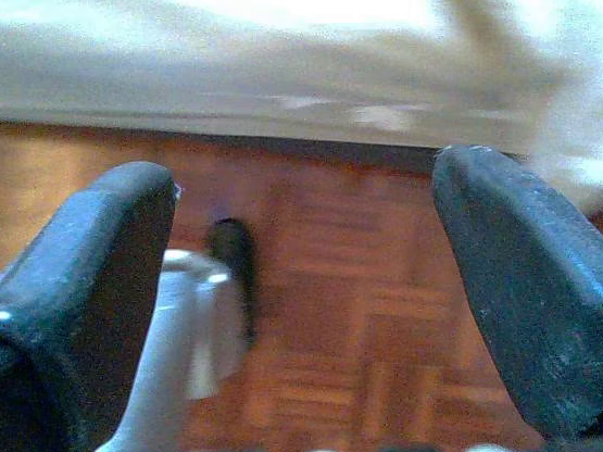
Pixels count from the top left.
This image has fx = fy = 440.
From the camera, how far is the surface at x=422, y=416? Approximately 72 cm.
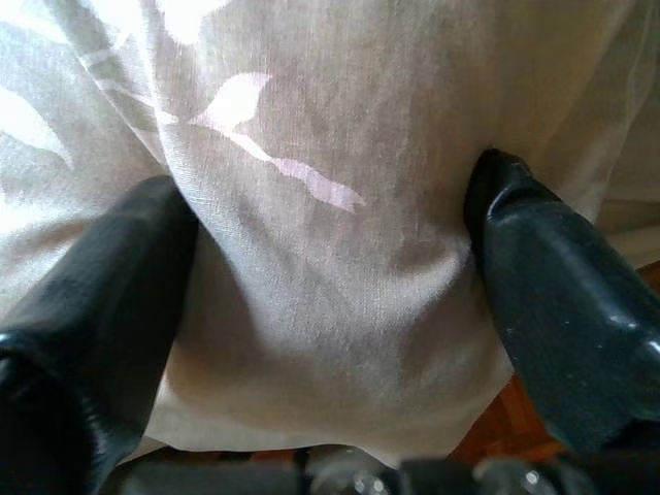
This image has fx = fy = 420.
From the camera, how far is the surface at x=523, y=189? Approximately 7 cm.
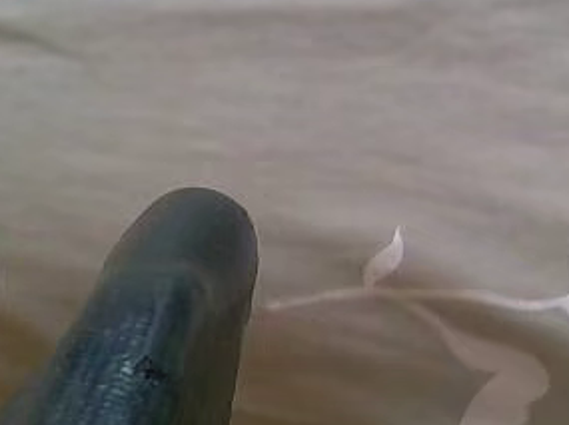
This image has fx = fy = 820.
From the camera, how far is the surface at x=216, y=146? Approximately 28 cm.
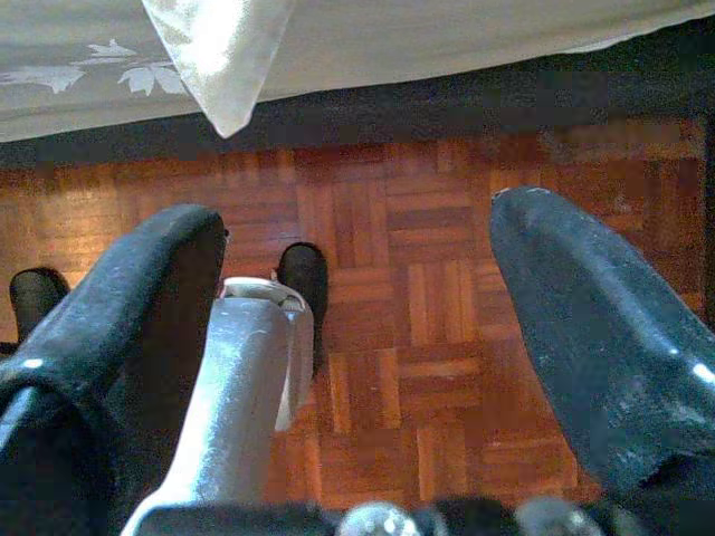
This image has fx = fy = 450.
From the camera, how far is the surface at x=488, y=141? Approximately 68 cm.
